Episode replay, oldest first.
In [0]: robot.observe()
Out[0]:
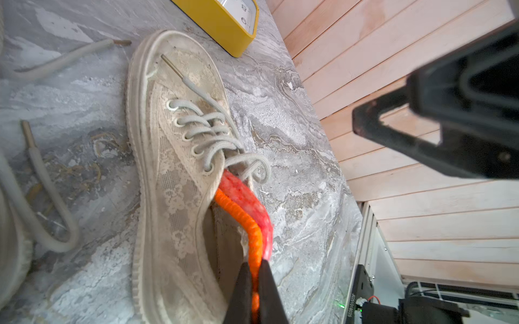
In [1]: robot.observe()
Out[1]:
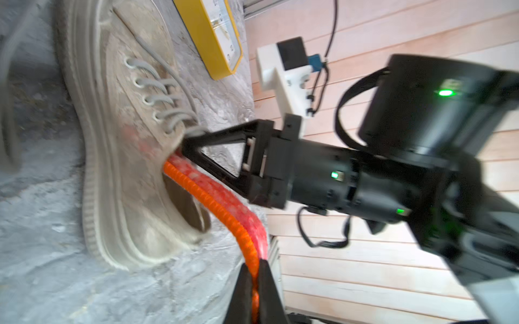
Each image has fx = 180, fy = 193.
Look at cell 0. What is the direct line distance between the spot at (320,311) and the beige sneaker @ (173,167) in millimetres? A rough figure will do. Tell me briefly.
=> Approximately 305 mm.
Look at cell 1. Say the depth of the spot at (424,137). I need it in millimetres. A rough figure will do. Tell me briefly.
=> 114 mm from the camera.
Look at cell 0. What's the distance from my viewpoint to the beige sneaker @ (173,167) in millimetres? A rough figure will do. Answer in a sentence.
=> The camera is 119 mm from the beige sneaker @ (173,167).
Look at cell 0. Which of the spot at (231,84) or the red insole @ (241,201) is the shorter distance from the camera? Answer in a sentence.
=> It looks like the red insole @ (241,201) is nearer.
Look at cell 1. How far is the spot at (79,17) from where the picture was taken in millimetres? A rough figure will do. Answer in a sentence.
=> I'd say 143 mm.
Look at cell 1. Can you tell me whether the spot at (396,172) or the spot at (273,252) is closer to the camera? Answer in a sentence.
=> The spot at (396,172) is nearer.
